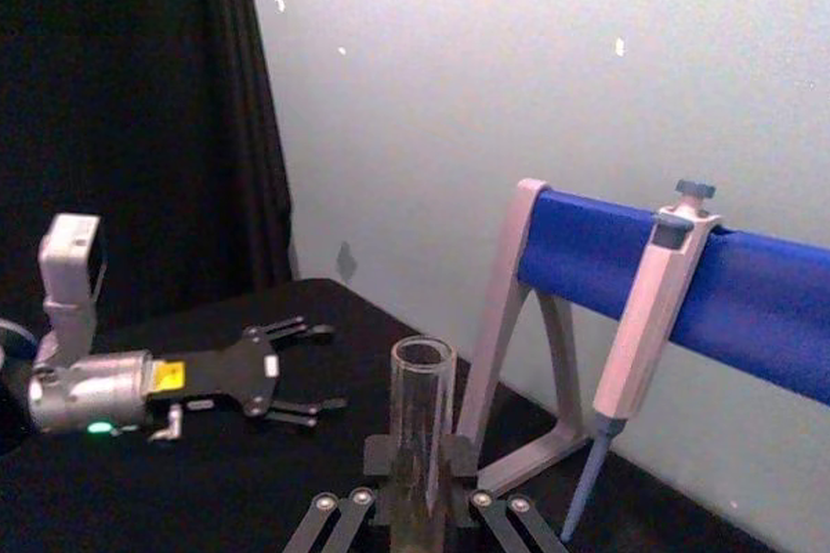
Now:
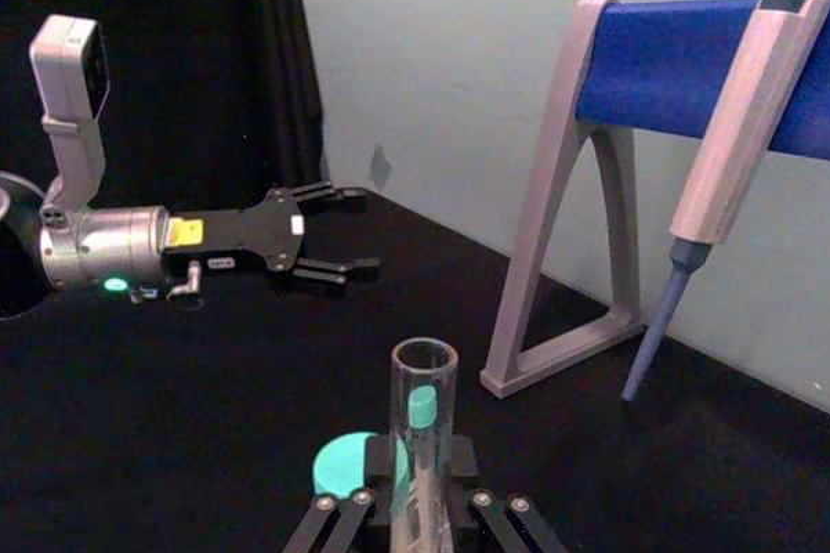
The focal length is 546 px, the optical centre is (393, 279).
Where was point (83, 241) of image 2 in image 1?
[71, 391]
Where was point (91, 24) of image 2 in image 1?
[94, 221]
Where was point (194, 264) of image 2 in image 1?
[175, 408]
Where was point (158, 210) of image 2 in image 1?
[143, 356]
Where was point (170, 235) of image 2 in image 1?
[153, 380]
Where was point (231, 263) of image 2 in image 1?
[210, 404]
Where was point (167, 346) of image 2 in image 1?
[142, 464]
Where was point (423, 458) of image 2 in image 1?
moved
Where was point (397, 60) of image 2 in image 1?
[362, 172]
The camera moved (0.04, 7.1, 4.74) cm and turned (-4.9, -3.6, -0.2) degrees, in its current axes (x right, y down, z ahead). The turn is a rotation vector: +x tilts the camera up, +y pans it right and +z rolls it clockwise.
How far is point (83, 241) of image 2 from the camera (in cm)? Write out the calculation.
Match in image 1: (71, 391)
Lens distortion: small
With the camera's turn undone = (71, 391) rotated by (4.9, 3.6, 0.2) degrees = (119, 339)
Disparity in y = 339 - 241 = 98 px
Pixels from centre = 339 - 279 = 60 px
Depth = (focal length * move down - pixels from centre * move ahead) / disparity = (546 * 7.1 - 60 * 4.74) / 98 = (3876.6 - 284.4) / 98 = 3592.2 / 98 = 36.7 cm
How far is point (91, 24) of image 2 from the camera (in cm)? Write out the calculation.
Match in image 1: (94, 221)
Lens distortion: small
With the camera's turn undone = (94, 221) rotated by (4.9, 3.6, 0.2) degrees = (134, 175)
Disparity in y = 175 - 24 = 151 px
Pixels from centre = 175 - 279 = -104 px
Depth = (focal length * move down - pixels from centre * move ahead) / disparity = (546 * 7.1 - (-104) * 4.74) / 151 = (3876.6 - (-492.96)) / 151 = 4369.56 / 151 = 28.9 cm
